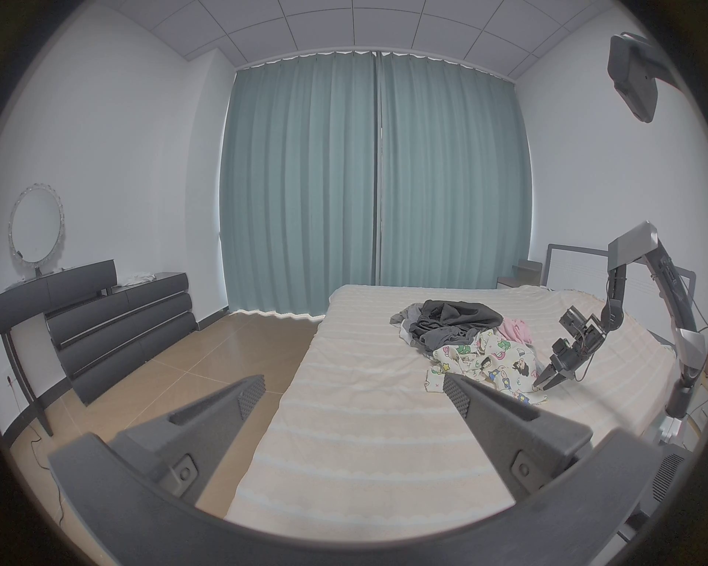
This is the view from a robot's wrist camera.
what is distance of the spot at (225, 311) to the camera
In meters, please. No need to be exact.
=> Around 1.9 meters.
I'd like to know which is nearer the camera: the spot at (447, 174) or the spot at (417, 381).
=> The spot at (417, 381).
i need the depth for the spot at (445, 241)
In meters, please. No need to be exact.
=> Around 1.7 meters.
is the camera less than 3.8 meters away from the spot at (438, 286)
=> Yes.
Estimate how far from the lens the spot at (270, 224) is. In meters, please. No need to be exact.
=> Around 1.7 meters.
Give the depth of the spot at (360, 281) relative to the camera. In meters, please. No need to be exact.
=> Around 1.8 meters.
Tell me how far it is between the spot at (445, 241) and the spot at (225, 311). In meters, please. No need to be exact.
=> Around 2.4 meters.
